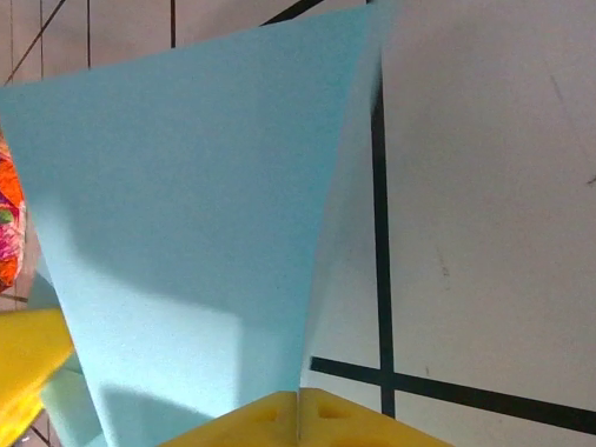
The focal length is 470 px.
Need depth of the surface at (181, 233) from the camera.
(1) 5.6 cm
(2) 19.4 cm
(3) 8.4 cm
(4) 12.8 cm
4
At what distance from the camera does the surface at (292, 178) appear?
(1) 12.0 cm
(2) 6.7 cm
1
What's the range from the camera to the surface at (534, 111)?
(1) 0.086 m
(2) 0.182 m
1
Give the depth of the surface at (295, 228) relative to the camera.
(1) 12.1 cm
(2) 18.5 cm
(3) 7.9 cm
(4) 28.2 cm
1
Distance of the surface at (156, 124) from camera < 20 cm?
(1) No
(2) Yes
2
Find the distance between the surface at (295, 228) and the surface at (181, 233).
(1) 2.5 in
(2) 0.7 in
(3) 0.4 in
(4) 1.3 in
4
